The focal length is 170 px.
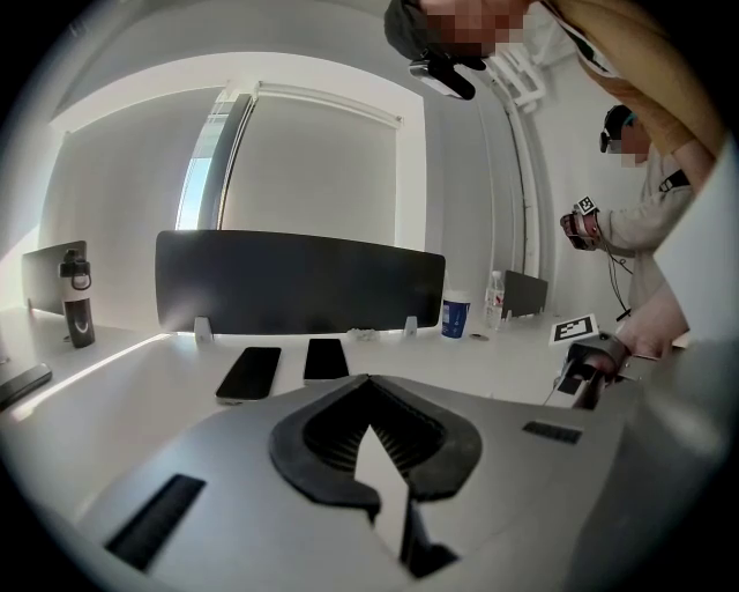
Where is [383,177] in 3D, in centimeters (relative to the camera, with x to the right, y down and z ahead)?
(6.5, -52.5, 70.2)

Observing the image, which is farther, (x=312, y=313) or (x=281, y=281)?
(x=312, y=313)

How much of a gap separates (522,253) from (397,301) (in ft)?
4.032

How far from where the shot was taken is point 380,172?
692 mm

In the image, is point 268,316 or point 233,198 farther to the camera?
point 233,198

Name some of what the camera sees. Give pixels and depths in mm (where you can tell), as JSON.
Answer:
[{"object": "black screen", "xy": [301, 283], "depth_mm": 384}, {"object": "bottle", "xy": [75, 304]}, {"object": "blue cup", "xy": [456, 316], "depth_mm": 459}]

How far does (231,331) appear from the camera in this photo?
1.104 feet

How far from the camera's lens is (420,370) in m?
0.320

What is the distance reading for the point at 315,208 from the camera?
0.608 metres

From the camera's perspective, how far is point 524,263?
1063 mm

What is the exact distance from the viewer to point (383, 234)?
0.735 metres

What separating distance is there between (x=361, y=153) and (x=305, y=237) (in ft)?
1.880

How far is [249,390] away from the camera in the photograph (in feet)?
0.633

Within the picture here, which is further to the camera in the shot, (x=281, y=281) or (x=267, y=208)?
(x=267, y=208)

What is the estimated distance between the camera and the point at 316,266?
39.1cm

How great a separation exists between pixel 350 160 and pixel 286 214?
35.9cm

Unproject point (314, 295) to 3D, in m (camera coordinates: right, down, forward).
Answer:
(-0.129, 0.004, 0.398)

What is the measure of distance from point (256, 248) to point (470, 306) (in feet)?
2.918
